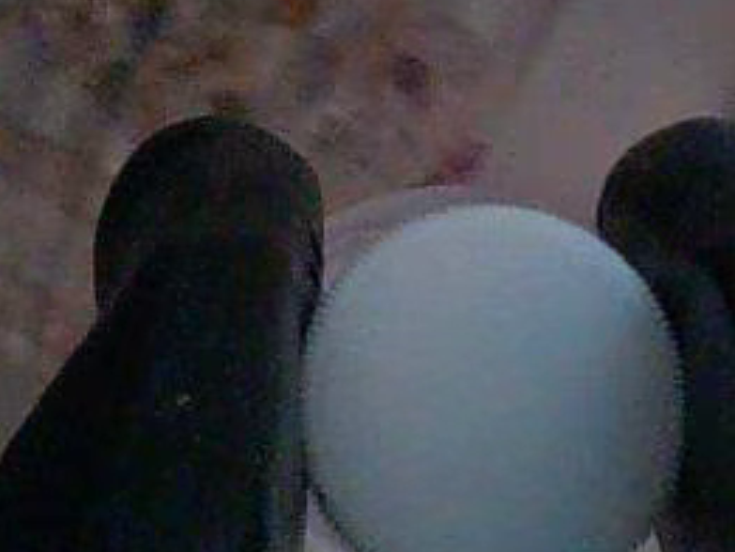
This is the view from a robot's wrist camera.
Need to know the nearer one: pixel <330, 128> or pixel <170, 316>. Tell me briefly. That's pixel <170, 316>.
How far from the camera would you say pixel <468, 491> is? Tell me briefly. 7.8 cm, roughly.
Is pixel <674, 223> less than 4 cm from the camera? Nope
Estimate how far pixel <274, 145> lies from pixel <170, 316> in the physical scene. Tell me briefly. I get 2.8 cm.
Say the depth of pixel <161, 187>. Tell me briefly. Pixel <161, 187> sits about 8.9 cm away.
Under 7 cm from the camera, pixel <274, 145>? Nope
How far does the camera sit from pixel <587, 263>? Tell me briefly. Depth: 8.2 cm.
